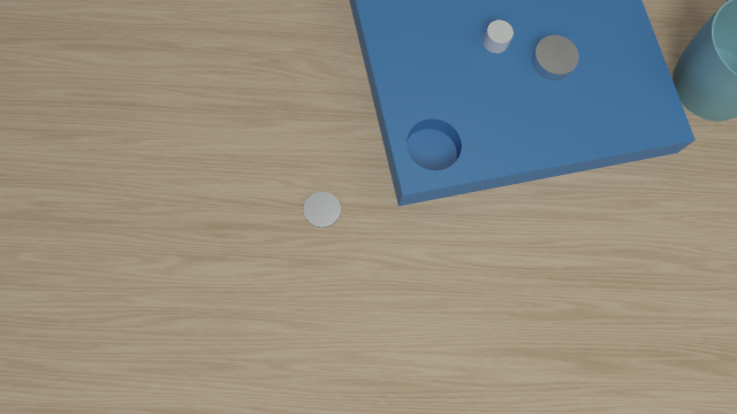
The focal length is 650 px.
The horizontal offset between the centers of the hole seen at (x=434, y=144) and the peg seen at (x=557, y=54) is 10.7 cm.
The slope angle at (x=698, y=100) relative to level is 82°.
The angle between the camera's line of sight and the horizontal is 73°.
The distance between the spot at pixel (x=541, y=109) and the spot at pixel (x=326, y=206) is 16.1 cm.
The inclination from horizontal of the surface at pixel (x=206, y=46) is 0°.
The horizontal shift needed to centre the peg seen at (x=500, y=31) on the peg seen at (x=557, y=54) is 4.2 cm.
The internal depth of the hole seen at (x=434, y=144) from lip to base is 1.7 cm.
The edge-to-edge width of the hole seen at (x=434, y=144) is 3.7 cm.
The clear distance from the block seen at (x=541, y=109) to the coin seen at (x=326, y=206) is 3.9 cm.
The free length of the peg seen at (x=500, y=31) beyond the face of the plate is 1.3 cm.
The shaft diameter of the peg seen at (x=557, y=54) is 3.0 cm.
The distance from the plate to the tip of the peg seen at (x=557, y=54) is 1.0 cm.
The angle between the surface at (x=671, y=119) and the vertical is 90°.
